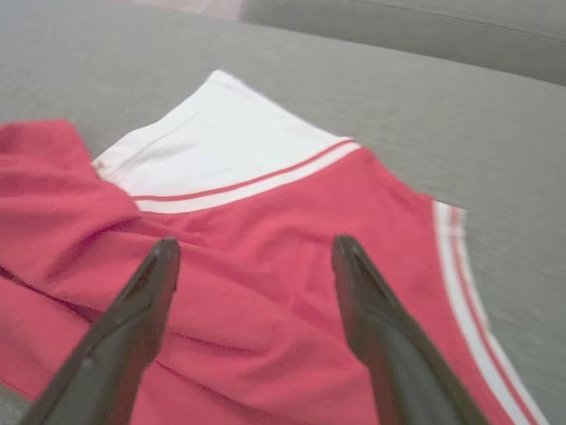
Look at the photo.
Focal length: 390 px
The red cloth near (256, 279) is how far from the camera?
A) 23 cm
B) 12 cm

A

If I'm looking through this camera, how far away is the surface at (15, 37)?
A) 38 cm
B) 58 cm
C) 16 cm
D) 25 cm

A

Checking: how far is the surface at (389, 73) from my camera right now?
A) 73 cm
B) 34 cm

B

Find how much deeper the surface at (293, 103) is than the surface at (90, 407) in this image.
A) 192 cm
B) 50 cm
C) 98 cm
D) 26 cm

D

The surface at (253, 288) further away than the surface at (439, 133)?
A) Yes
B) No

B

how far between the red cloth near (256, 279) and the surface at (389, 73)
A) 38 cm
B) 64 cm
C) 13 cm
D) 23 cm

D

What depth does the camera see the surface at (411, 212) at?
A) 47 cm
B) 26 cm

B

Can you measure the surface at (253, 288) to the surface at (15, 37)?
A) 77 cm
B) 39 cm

B

